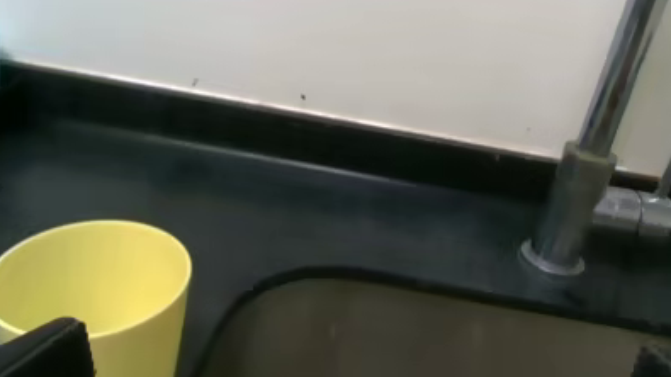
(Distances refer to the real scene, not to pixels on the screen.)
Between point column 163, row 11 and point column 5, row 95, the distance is 6 inches.
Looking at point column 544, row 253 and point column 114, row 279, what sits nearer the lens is point column 114, row 279.
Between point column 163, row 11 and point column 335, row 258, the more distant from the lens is point column 163, row 11.
